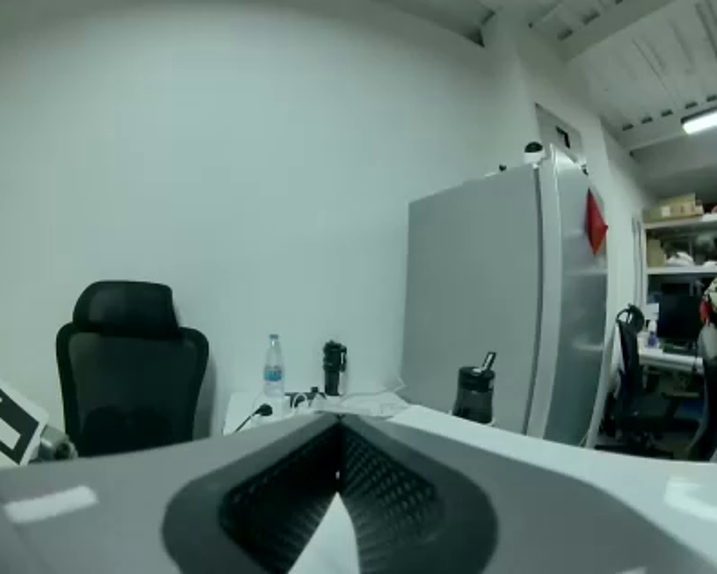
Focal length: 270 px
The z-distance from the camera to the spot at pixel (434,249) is 891 mm.
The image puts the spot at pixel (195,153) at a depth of 833 mm.
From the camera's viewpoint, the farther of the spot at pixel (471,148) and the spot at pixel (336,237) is the spot at pixel (471,148).
